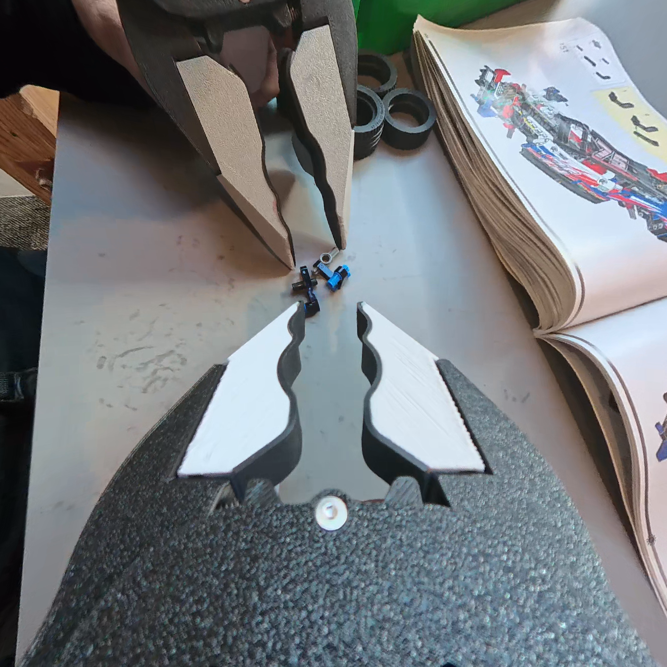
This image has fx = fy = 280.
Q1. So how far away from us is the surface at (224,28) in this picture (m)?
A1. 0.119

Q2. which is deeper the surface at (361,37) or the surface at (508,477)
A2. surface at (361,37)

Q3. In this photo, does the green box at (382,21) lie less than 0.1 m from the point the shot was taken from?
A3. No

